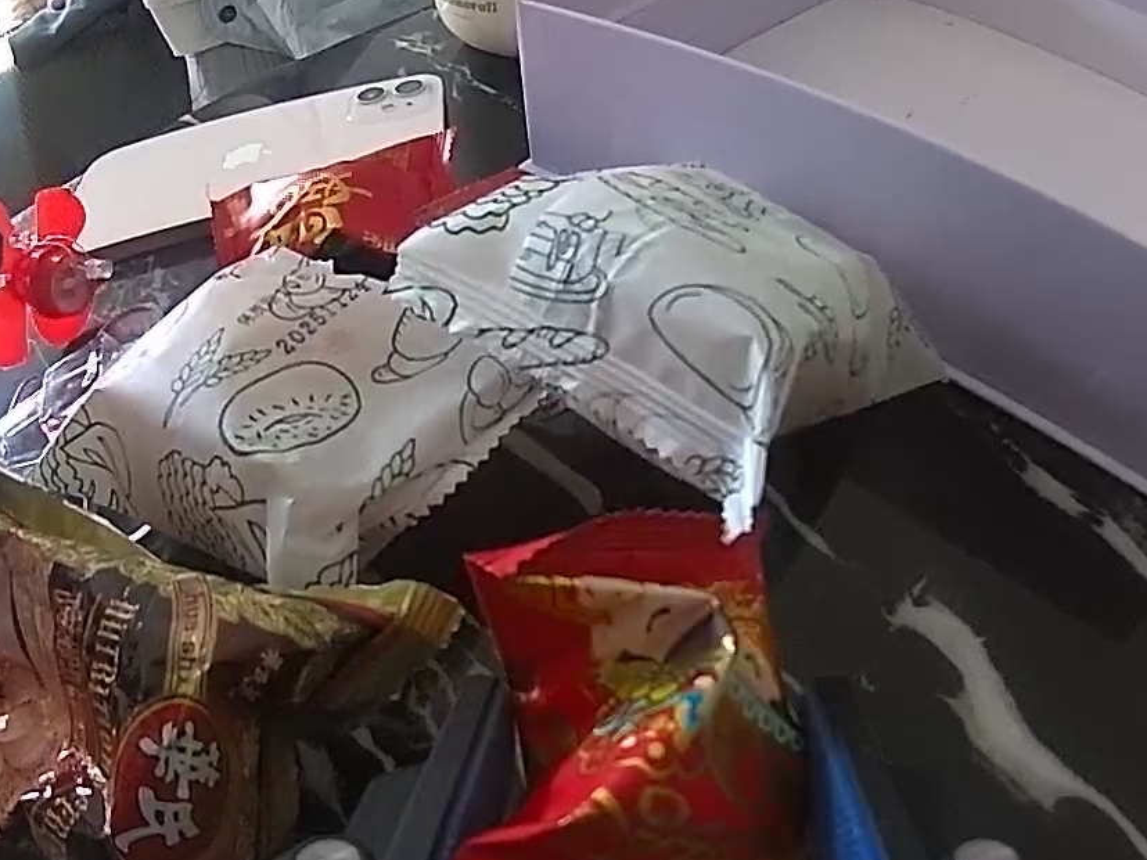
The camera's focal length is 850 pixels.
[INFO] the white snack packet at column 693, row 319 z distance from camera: 13.2 cm
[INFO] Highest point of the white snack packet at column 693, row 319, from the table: 5.9 cm
